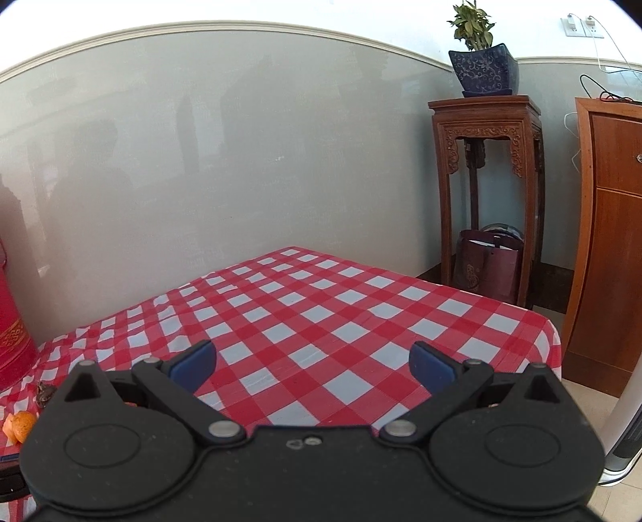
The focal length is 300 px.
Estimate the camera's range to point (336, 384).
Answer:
24.5 cm
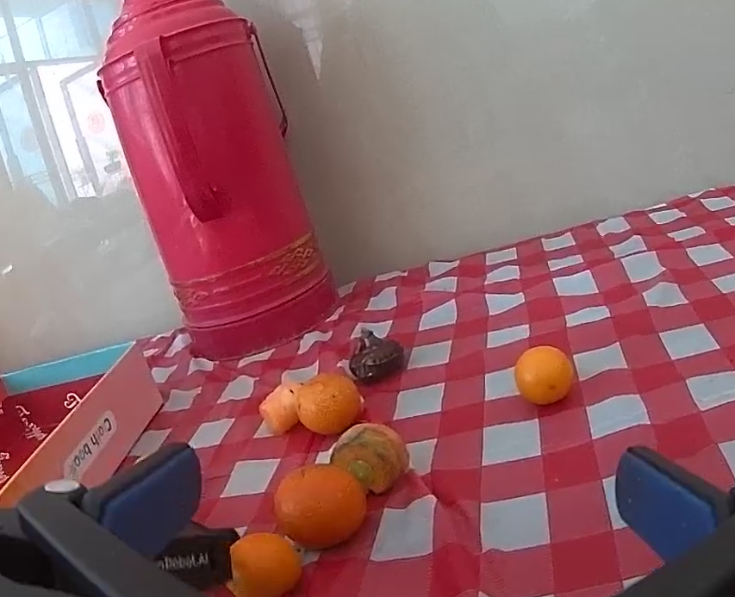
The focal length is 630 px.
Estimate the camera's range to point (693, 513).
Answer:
9.4 cm
